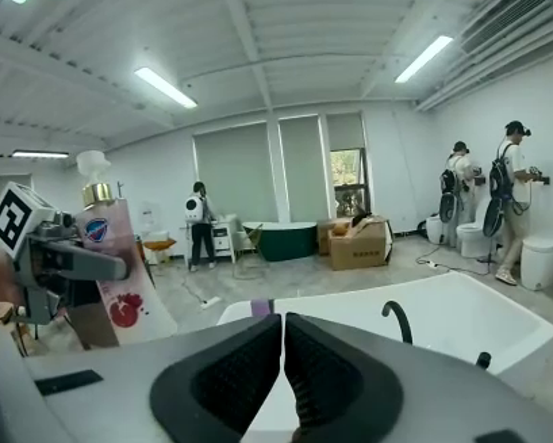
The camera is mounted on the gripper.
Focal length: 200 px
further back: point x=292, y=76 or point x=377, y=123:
Point x=377, y=123
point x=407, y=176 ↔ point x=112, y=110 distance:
5.65 m
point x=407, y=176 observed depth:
3.66 m
